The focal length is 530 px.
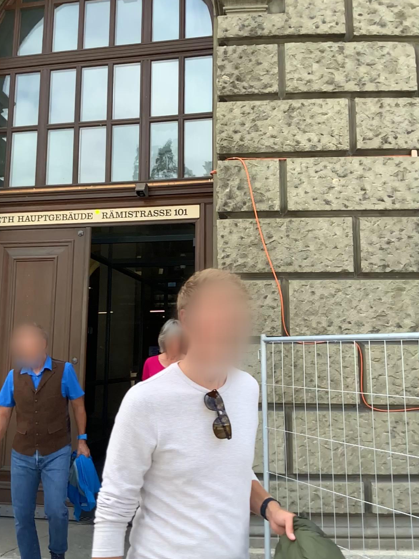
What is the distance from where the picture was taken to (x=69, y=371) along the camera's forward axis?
3830 millimetres

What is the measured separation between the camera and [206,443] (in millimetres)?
1537

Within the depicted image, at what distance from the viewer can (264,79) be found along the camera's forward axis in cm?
447

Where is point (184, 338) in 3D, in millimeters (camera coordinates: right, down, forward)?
(-76, 178, 1603)

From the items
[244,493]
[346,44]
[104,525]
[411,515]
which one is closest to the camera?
[104,525]

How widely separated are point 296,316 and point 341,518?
1.52m

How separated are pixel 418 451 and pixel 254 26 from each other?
12.1 ft

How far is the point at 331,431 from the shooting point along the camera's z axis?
3986mm

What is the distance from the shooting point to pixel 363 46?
445 cm

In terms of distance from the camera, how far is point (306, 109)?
14.5 feet

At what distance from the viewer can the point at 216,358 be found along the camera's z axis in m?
1.59

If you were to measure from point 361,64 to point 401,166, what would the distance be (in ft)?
3.10

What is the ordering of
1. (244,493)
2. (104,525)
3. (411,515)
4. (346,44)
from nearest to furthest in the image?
1. (104,525)
2. (244,493)
3. (411,515)
4. (346,44)

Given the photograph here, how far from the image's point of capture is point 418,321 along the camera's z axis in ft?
13.5

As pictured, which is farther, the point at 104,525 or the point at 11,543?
the point at 11,543

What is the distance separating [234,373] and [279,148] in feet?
10.0

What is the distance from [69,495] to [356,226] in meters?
2.95

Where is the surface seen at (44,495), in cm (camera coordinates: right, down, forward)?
(-113, 148, 366)

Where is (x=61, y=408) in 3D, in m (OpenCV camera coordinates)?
(-1.03, 0.90, 3.72)

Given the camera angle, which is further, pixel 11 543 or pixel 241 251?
pixel 11 543

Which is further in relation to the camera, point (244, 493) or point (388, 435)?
point (388, 435)

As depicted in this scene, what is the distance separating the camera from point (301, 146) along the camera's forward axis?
4362mm

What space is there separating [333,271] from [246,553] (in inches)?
115
